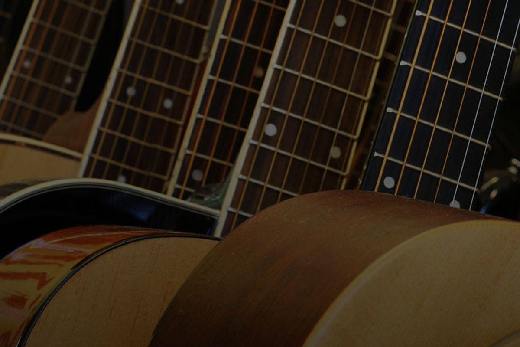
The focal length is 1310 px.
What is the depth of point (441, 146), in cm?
60.7
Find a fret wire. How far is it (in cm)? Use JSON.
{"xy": [425, 171], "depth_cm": 60.6}
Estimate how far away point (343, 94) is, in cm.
73.5
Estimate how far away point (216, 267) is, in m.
0.43
